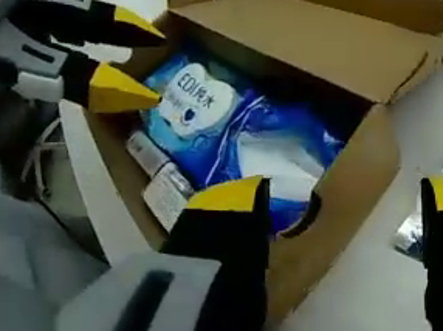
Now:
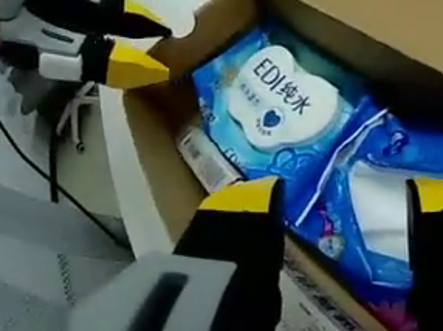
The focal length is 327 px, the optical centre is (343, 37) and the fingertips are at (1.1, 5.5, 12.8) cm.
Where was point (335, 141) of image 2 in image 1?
[227, 122]
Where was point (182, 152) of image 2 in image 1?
[128, 149]
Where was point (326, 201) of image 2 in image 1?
[224, 164]
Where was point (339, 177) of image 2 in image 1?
[232, 146]
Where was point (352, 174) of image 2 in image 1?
[239, 142]
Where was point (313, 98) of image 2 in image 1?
[217, 96]
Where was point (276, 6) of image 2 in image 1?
[192, 34]
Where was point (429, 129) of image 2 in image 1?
[290, 104]
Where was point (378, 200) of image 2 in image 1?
[265, 159]
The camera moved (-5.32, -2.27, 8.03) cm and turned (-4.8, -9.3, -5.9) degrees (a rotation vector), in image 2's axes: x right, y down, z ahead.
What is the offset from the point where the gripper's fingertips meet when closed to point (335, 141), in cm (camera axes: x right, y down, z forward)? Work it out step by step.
Match in image 1: (227, 122)
Lens distortion: large, but it has little effect on this depth
With the camera's turn undone = (227, 122) rotated by (4.8, 9.3, 5.9) degrees = (279, 81)
Parallax in y = 81 - 141 = -60 px
Pixels from centre = 81 - 37 = 44 px
Depth = (focal length · move down - pixels from centre · move ahead) / parallax = (327 · (-2.27) - 44 · 8.03) / (-60) = (-742.29 - 353.32) / (-60) = -1095.61 / (-60) = 18.3 cm
Right of the camera ≈ -0.5 cm
Down from the camera ≈ 6.0 cm
From the fingertips = (right, down, depth) - fingertips = (-0.5, 6.0, 18.3) - (1.1, 5.5, 12.8) = (-1.6, 0.5, 5.5) cm
Would the fingertips close on that exact spot? no
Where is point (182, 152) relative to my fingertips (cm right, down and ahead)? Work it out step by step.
Match in image 1: (128, 149)
Lens distortion: too large to triangulate
Estimated depth ≈ 23.1 cm
Right of the camera ≈ -13.1 cm
Down from the camera ≈ 9.3 cm
From the fingertips = (right, down, depth) - fingertips = (-13.1, 9.3, 23.1) - (1.1, 5.5, 12.8) = (-14.2, 3.8, 10.3) cm
Would the fingertips close on that exact spot? no
